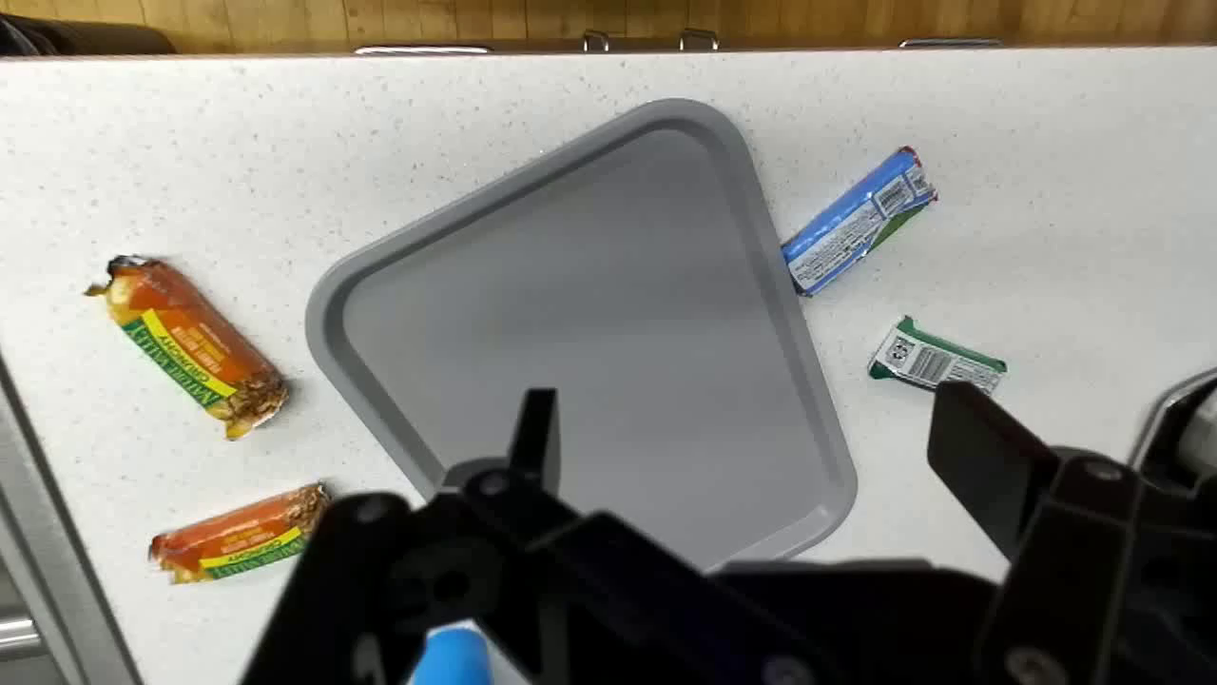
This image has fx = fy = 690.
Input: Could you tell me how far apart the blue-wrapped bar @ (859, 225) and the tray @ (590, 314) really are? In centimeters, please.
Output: 20 cm.
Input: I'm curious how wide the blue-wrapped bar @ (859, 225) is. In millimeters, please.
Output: 45 mm.
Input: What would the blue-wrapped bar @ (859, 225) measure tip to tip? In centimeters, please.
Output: 12 cm.
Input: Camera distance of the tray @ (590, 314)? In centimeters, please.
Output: 48 cm.
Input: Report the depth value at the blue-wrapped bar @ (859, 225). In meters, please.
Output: 0.48 m.
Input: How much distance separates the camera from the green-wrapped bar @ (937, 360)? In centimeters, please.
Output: 55 cm.
